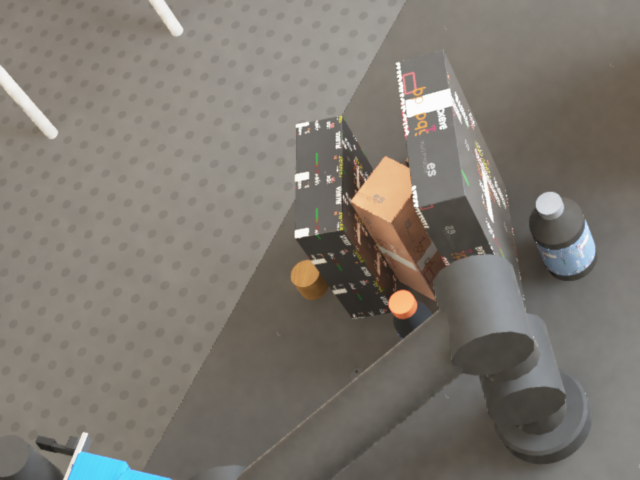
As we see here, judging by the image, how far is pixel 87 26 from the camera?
362.3 centimetres

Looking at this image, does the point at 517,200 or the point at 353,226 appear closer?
the point at 353,226

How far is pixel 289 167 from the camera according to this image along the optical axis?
3201 millimetres

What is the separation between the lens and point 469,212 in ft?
5.21

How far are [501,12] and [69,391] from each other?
145.0cm

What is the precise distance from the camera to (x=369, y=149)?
2.01 metres

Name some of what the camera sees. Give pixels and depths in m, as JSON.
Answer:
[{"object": "bottle", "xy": [562, 237], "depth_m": 1.731}]

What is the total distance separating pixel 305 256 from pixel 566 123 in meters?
0.38

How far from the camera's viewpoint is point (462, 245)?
1644 millimetres

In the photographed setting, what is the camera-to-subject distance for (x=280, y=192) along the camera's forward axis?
10.418 feet

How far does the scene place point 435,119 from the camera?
1.62 meters

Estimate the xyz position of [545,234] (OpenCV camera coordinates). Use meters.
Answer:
(0.263, -0.006, 1.736)

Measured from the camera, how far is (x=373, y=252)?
1813mm

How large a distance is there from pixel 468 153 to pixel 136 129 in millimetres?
1848

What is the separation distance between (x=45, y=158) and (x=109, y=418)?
0.72 meters

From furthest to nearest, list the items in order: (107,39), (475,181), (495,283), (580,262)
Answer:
(107,39) → (580,262) → (475,181) → (495,283)

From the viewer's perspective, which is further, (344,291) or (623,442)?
(344,291)

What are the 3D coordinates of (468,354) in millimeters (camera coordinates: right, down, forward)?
(147, 113, 1474)
